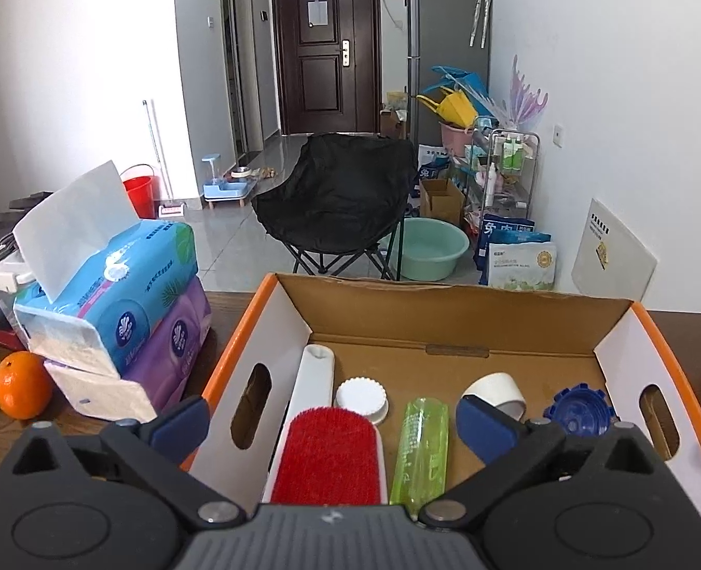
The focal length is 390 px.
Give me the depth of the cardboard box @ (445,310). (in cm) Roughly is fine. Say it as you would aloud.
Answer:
thirty-two centimetres
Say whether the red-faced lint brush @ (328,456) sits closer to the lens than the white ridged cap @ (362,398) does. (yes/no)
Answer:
yes
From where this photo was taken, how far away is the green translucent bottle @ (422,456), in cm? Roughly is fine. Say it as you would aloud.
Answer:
twenty-three centimetres
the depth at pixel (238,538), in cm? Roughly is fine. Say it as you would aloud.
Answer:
five centimetres
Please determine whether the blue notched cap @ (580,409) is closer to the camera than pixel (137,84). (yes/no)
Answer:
yes
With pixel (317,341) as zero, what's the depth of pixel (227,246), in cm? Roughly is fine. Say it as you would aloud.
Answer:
one hundred seventy-eight centimetres
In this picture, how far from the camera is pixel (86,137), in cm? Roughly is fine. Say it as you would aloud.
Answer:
two hundred twenty-five centimetres
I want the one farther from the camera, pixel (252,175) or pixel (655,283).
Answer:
pixel (252,175)
